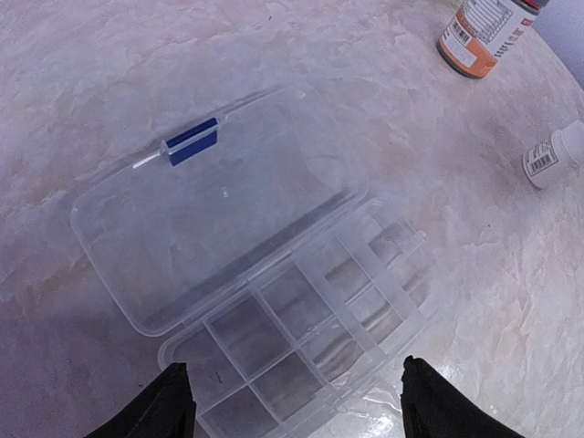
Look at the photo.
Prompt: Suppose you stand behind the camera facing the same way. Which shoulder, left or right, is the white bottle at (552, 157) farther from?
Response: left

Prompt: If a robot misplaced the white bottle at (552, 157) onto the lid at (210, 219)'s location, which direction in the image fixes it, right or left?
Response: right

